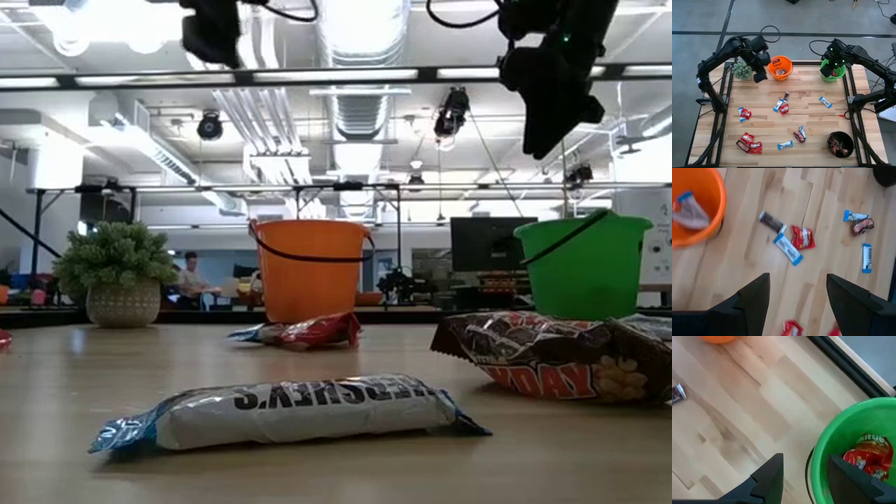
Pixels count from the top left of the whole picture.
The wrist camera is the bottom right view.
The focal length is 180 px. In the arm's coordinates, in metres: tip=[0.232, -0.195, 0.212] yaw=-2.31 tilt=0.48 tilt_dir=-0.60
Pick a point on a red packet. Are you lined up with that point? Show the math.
Red packet: at (871, 453)
Where the gripper would land: (807, 457)
Offset right in the image ≈ 0.092 m
Offset up in the image ≈ 0.006 m
Image right, in the arm's axes = (cos(yaw), sin(yaw)) = (cos(-2.31), sin(-2.31)) = (-0.674, -0.739)
Image up, in the arm's axes = (-sin(yaw), cos(yaw)) = (0.739, -0.674)
Move = offset right × image right + offset up × image up = 0.092 × (-0.674, -0.739) + 0.006 × (0.739, -0.674) = (-0.058, -0.072) m
Goal = tip + move = (0.232, -0.195) + (-0.058, -0.072) = (0.174, -0.267) m
Distance to move = √((-0.058)² + (-0.072)²) = 0.092 m
Lined up (within 0.02 m)? 0.092 ≥ 0.02, so no
